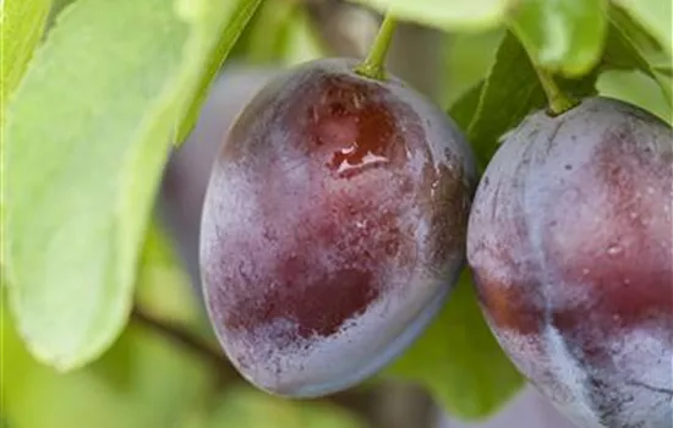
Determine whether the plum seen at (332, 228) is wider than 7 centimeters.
No
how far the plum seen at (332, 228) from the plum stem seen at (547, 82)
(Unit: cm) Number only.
3.6
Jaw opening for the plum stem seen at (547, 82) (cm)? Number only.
0.2
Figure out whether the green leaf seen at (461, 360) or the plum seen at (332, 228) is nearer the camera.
plum
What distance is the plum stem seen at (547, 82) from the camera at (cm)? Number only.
29.8
